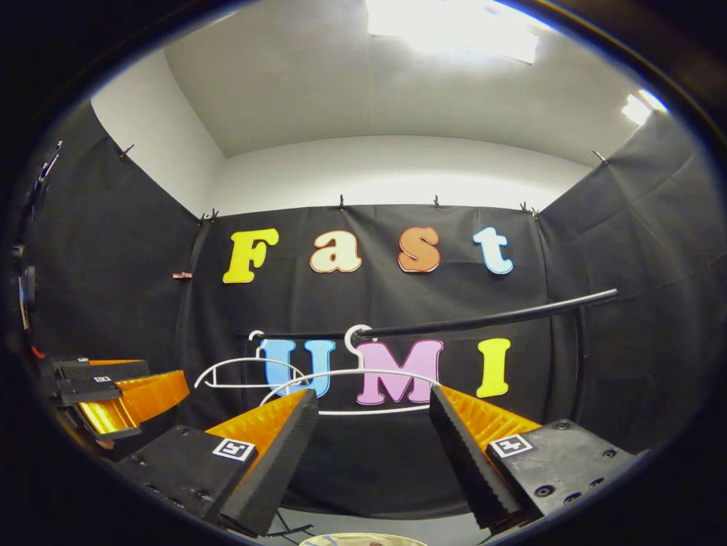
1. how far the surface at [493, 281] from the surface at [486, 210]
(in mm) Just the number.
491
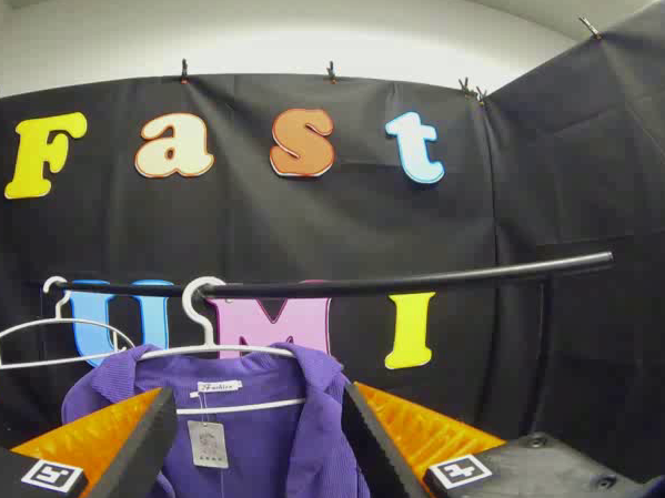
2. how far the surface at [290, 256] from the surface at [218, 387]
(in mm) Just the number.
577
